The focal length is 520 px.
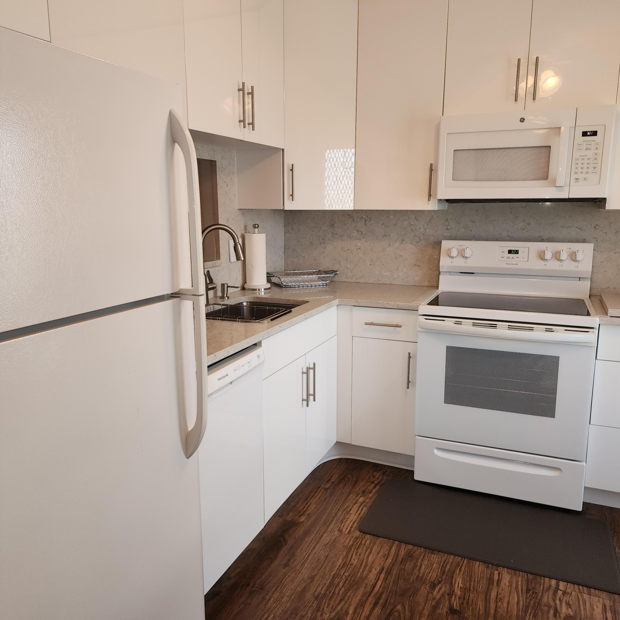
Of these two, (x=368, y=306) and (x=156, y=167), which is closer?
(x=156, y=167)

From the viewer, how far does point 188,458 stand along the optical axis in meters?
1.25

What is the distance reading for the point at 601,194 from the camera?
88.3 inches

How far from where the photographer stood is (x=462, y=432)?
2395 mm

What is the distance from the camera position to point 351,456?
2.82 m

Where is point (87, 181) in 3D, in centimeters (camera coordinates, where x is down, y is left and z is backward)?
(-22, 39, -91)

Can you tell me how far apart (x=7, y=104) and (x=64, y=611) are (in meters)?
0.86

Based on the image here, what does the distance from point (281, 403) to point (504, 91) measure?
172cm

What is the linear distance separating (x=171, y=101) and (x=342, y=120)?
1.72 m

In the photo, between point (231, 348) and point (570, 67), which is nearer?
point (231, 348)

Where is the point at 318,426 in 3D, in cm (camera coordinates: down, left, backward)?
(55, -4, -248)

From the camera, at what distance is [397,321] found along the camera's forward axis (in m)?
2.49

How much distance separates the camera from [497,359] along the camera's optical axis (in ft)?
7.48

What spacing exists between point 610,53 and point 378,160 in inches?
42.5

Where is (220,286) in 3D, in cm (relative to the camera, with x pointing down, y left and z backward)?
(-12, 45, -260)

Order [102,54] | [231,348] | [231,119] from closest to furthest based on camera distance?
[102,54]
[231,348]
[231,119]

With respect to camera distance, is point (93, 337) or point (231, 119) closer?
point (93, 337)

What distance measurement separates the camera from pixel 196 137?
2.18 m

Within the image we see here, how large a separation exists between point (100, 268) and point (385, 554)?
1.64 metres

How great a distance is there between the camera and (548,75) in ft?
7.51

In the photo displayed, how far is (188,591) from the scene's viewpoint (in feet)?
4.32

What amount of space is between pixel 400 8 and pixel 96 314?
2.27m

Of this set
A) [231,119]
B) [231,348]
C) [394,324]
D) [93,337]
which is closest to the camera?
[93,337]
